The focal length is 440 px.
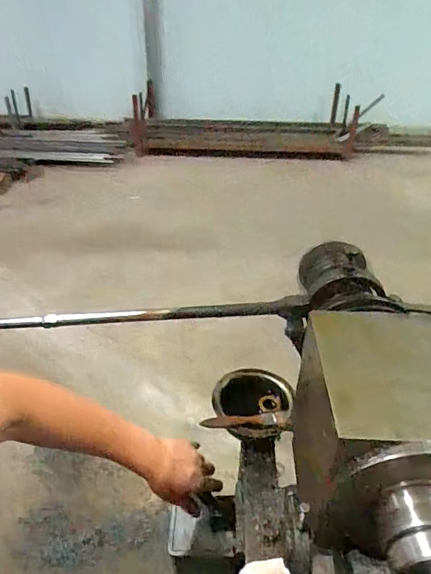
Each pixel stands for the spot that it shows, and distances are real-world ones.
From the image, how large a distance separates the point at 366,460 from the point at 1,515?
134.5 cm

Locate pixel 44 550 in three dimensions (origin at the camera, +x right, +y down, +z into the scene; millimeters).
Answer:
(-482, 745, 1236)

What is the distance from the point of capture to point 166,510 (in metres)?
1.339

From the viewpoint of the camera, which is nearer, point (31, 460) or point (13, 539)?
point (13, 539)

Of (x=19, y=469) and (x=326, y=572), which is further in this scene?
(x=19, y=469)

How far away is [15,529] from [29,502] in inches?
3.41

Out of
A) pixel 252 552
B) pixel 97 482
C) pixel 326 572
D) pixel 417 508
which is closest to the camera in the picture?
pixel 417 508

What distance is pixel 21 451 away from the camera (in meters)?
1.490

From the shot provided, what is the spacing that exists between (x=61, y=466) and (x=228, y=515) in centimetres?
98.9

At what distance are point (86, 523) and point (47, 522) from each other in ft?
0.373

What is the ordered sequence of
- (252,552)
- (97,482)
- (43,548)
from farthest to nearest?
(97,482) → (43,548) → (252,552)

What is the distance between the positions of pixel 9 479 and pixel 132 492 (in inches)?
15.71

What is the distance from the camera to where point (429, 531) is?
1.102ft

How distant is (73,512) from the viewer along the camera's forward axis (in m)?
1.348

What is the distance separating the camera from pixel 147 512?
133.6cm

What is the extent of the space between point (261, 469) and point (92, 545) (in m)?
0.852

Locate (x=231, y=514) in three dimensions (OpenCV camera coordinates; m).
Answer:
(0.024, 0.343, 0.661)

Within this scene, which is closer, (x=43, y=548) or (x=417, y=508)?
(x=417, y=508)

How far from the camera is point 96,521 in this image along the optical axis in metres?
1.322

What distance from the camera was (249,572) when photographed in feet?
1.781

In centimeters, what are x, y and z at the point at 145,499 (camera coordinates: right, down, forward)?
(-21.8, 66.2, 136.2)

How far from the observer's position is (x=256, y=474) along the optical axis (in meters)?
0.671

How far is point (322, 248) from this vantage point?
27.41 inches
